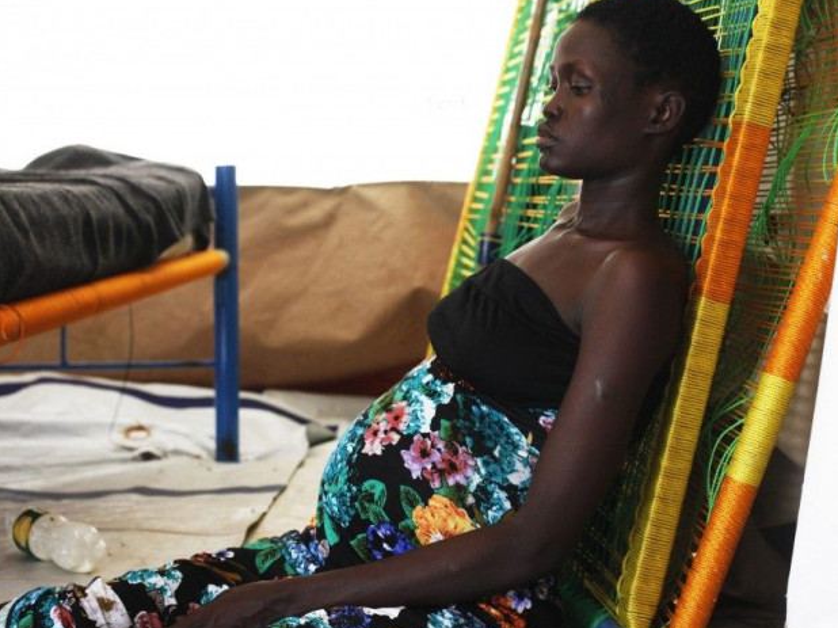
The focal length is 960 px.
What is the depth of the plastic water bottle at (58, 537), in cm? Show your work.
Opposite edges: (9, 525), (104, 557)
True span ≈ 20.4 cm
Span in the image = √((104 - 9)² + (557 - 525)²) = 100 px
Distance from the camera = focal length × true span / span in the image = 960 × 20.4 / 100 = 195.8 cm
